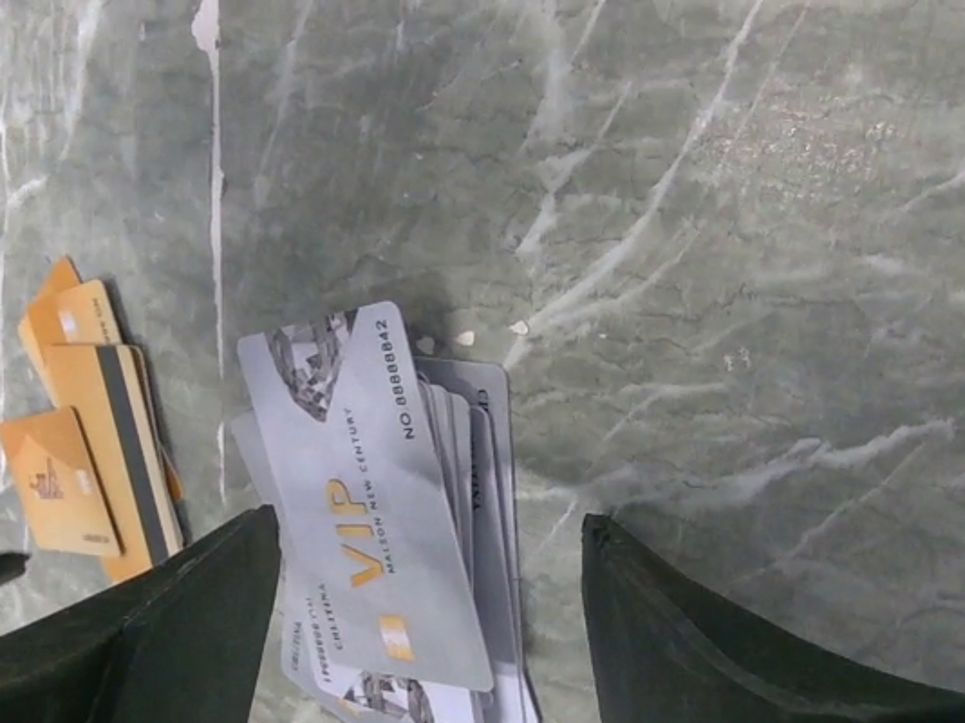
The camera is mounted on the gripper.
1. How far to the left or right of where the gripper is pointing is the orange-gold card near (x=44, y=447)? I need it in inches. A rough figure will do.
6 in to the left.
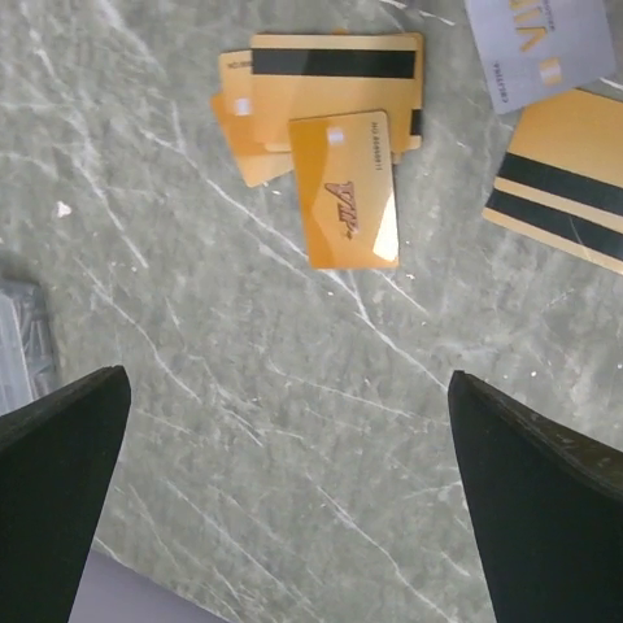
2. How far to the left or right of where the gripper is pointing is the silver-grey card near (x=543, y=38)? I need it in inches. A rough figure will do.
4 in to the right.
